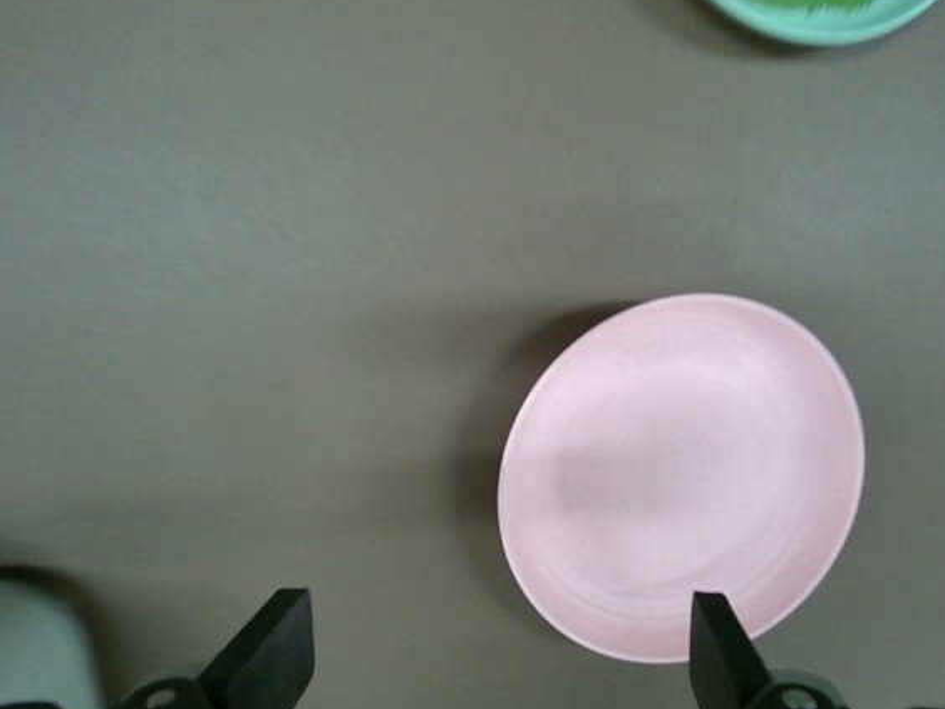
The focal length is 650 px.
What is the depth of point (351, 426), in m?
0.319
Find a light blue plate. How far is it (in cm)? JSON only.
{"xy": [816, 27], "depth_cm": 31.9}
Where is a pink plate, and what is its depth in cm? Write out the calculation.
Pixel: (682, 458)
Opposite edges: (501, 535), (858, 417)
Size in the image = √((858 - 501)² + (535 - 417)²) = 376 px
True size ≈ 19.8 cm
Depth = focal length · true size / size in the image = 650 · 19.8 / 376 = 34.2 cm
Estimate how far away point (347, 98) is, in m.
0.293
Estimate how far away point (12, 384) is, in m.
0.286
